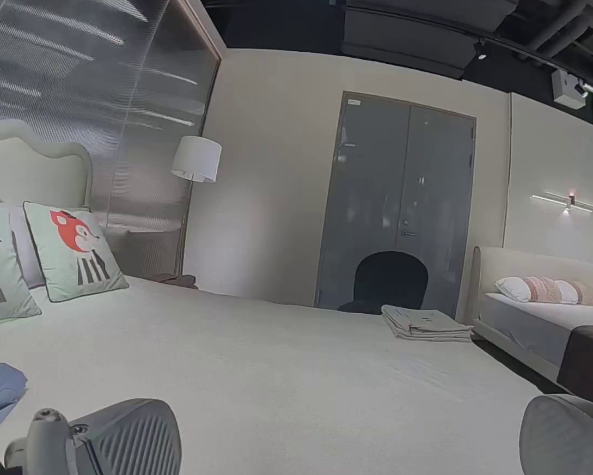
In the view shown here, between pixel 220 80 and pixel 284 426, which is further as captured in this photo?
pixel 220 80

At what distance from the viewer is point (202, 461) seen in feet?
1.11

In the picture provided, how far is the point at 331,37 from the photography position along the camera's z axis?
9.712ft

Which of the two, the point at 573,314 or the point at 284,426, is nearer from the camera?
the point at 284,426

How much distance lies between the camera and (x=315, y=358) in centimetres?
76.6

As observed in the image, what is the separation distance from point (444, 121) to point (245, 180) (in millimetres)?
2115

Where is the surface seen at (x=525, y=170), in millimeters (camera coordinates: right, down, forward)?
(2445, -775, 2682)

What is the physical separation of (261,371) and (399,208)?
2523mm

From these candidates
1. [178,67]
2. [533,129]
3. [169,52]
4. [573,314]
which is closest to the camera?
[573,314]

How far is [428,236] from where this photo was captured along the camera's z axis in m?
2.83

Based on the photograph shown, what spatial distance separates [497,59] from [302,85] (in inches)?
92.95

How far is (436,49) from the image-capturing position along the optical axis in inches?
96.72

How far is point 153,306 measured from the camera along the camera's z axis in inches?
41.12

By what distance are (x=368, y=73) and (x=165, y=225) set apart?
248.8cm

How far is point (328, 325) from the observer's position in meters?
1.09

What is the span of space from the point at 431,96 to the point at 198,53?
239.3cm

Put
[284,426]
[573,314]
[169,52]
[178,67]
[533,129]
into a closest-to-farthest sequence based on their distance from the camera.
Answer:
[284,426], [573,314], [169,52], [178,67], [533,129]

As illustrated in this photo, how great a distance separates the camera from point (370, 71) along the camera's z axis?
2899mm

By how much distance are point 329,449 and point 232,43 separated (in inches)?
150.12

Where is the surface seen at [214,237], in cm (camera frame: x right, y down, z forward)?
(-81.1, -0.1, 302.4)

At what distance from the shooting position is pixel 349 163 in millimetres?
2918

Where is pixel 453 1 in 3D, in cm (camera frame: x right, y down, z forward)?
(111.8, -187.8, 174.2)
